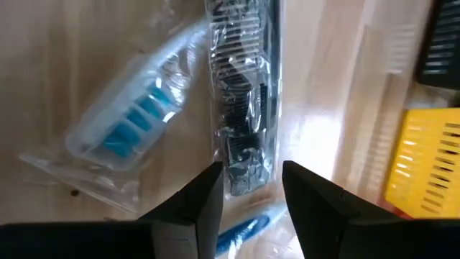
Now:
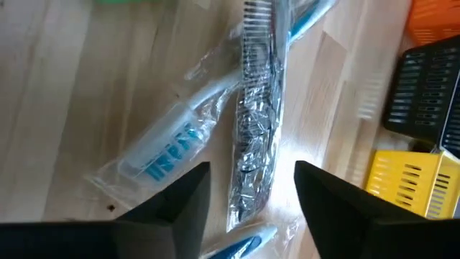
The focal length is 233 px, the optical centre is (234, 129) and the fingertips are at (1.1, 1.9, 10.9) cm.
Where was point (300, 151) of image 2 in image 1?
[313, 113]
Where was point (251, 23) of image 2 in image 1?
out of view
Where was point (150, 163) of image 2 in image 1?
[106, 136]
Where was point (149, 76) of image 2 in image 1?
[98, 25]
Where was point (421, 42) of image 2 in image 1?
out of view
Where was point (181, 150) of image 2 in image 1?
[146, 116]
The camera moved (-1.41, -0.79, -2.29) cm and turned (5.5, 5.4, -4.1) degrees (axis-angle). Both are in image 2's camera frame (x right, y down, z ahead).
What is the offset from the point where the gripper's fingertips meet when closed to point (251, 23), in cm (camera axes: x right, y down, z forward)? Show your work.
In image 1: out of view, so can't triangulate
Depth ≈ 10.0 cm
Right of the camera = (x - centre x) × depth / focal length = (251 - 234) × 10.0 / 233 = 0.7 cm
Down from the camera = (y - centre y) × depth / focal length = (23 - 129) × 10.0 / 233 = -4.5 cm
Offset = (right, down, depth) - fingertips = (0.7, -4.5, 10.0) - (1.1, 1.9, 10.9) = (-0.4, -6.4, -0.9) cm
Between the fingers? no
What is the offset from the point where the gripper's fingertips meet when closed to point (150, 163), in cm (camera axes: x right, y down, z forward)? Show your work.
In image 1: (106, 136)
Lens distortion: small
Without the rotation = (106, 136) rotated by (-5.5, -5.4, 4.1) degrees = (74, 149)
Parallax in x = 74 - 150 = -76 px
Pixels from centre = 74 - 234 = -160 px
Depth = (focal length × move right - pixels from centre × move ahead) / parallax = (233 × (-1.41) - (-160) × (-2.29)) / (-76) = (-328.53 - 366.4) / (-76) = -694.93 / (-76) = 9.1 cm
Right of the camera = (x - centre x) × depth / focal length = (150 - 234) × 9.1 / 233 = -3.3 cm
Down from the camera = (y - centre y) × depth / focal length = (163 - 129) × 9.1 / 233 = 1.3 cm
Offset = (right, down, depth) - fingertips = (-3.3, 1.3, 9.1) - (1.1, 1.9, 10.9) = (-4.4, -0.6, -1.8) cm
Between the fingers? maybe
